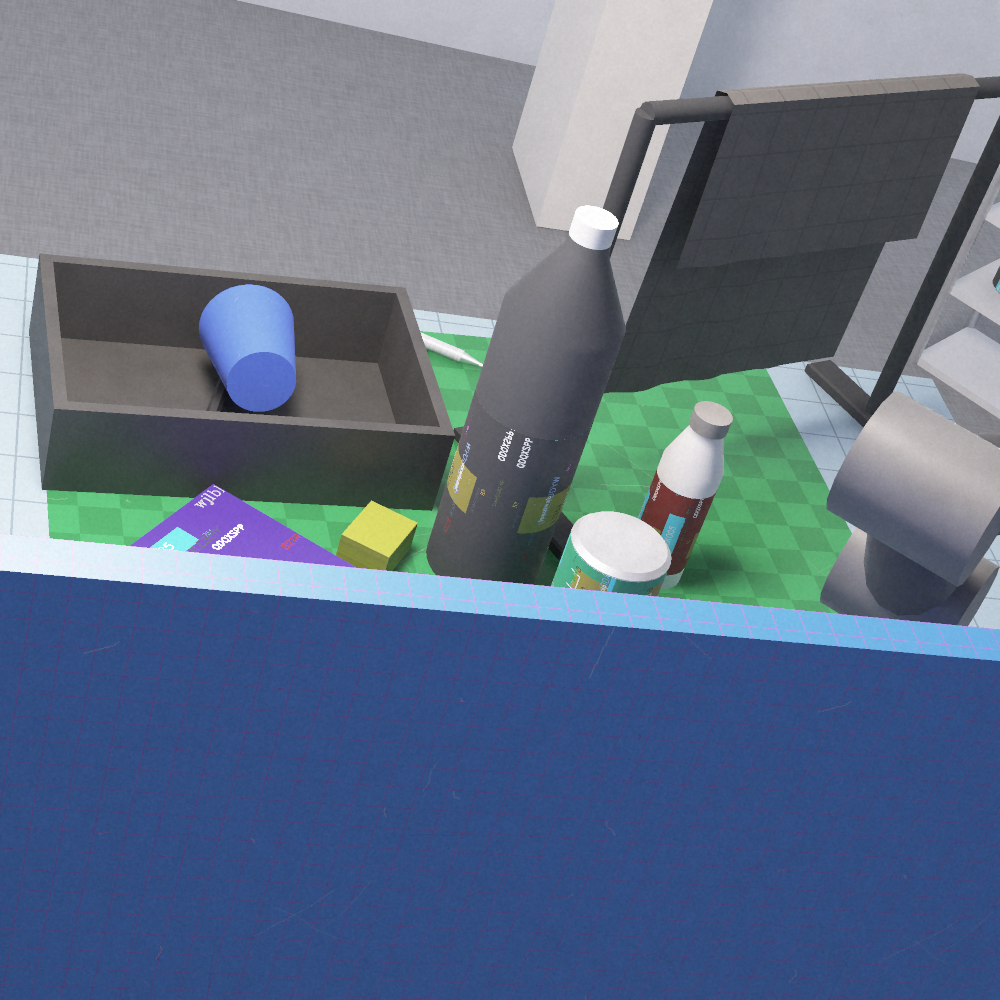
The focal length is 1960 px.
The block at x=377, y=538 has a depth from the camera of 4.7 ft.
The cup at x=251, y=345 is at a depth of 4.9 ft.
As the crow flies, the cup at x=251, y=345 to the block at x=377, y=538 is 0.6 ft.
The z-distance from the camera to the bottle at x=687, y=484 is 4.8 ft.
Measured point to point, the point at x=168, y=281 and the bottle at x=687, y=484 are 1.5 ft apart.
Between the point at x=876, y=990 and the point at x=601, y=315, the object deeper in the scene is the point at x=601, y=315.
